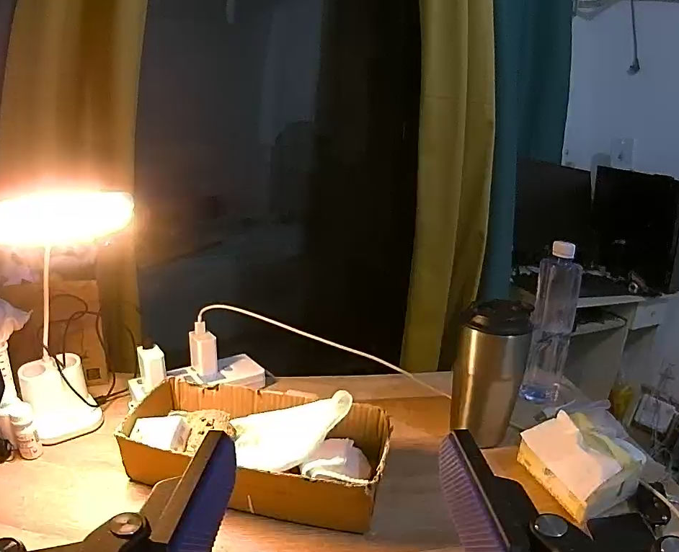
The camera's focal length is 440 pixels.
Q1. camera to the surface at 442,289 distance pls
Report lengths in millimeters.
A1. 1076 millimeters

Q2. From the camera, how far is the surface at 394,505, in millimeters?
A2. 395 millimeters

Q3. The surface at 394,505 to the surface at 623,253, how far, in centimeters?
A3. 163.1 centimeters

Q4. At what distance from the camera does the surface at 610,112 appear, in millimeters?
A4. 1757 millimeters

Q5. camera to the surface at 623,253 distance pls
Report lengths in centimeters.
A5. 154.6 centimeters

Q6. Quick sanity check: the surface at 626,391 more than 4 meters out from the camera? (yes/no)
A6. no

